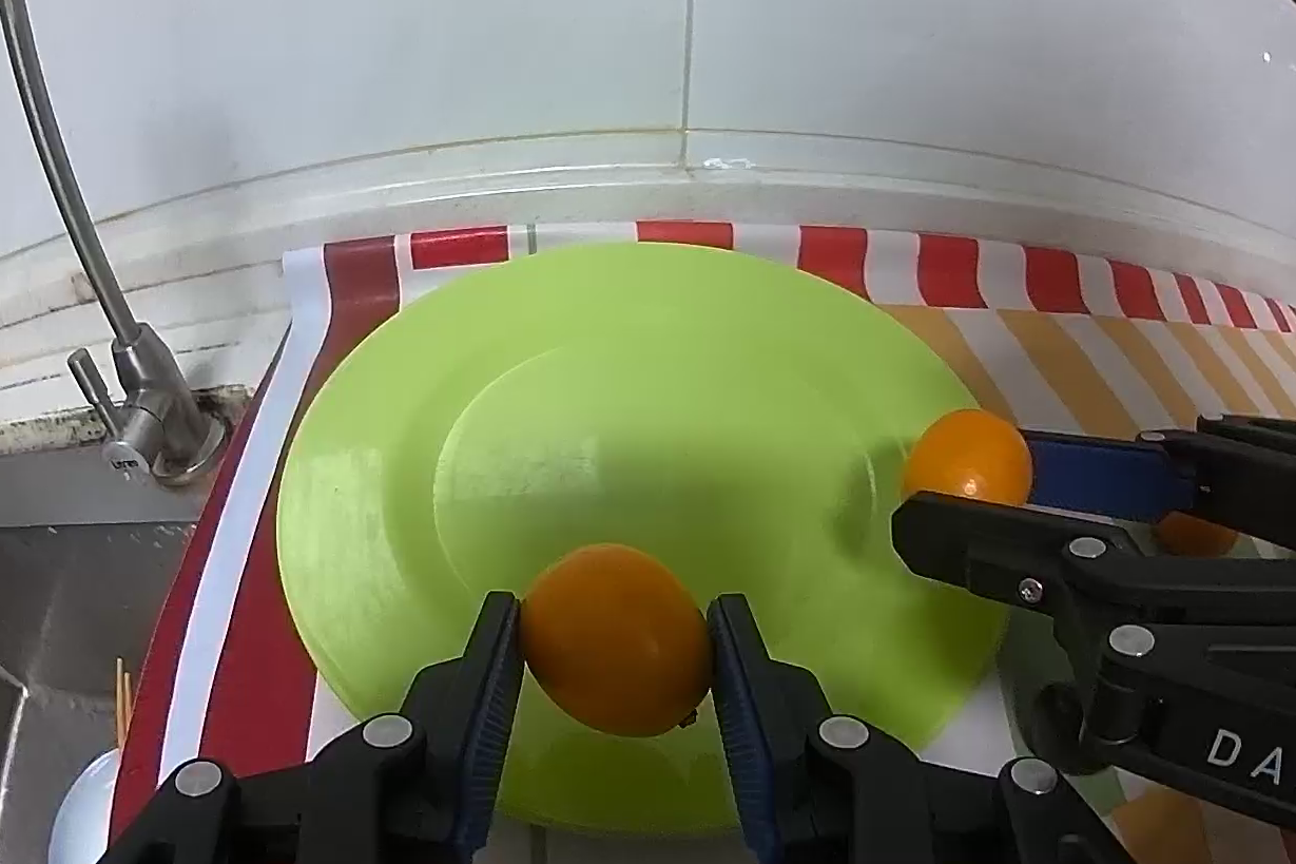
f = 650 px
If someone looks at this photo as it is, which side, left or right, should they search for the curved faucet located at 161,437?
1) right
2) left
2
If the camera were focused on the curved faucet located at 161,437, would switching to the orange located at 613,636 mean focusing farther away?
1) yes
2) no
2
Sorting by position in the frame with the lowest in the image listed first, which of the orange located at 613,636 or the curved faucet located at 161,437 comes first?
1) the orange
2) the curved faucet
1
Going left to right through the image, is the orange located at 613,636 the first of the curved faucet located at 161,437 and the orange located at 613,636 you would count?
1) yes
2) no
2
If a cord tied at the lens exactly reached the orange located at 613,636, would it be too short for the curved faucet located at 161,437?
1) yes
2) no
1
